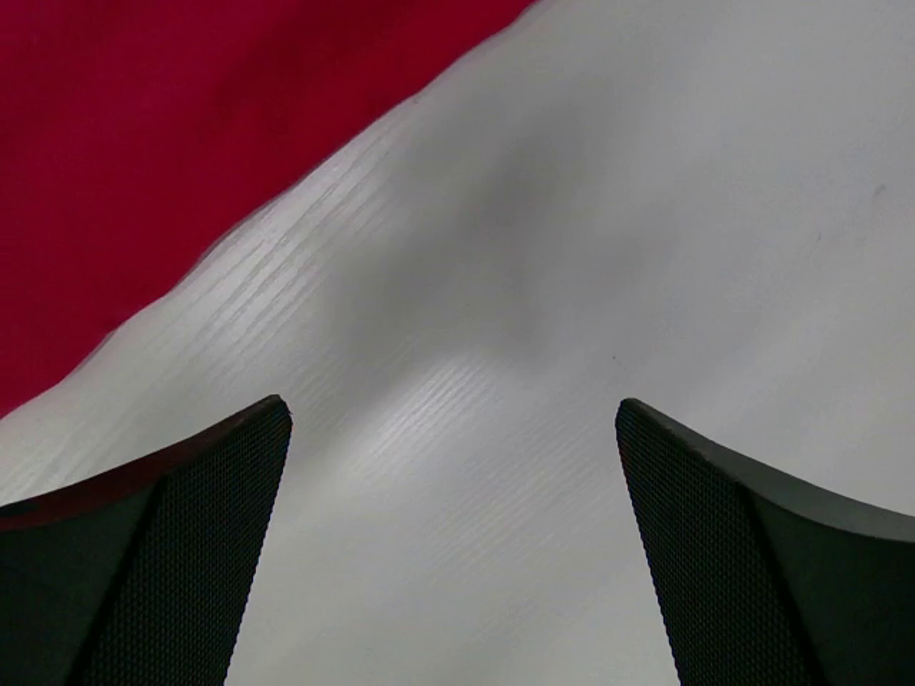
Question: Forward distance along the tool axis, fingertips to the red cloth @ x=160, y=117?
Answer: Looks like 0.090m.

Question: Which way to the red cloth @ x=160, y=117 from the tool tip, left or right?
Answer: Going by the photo, left.

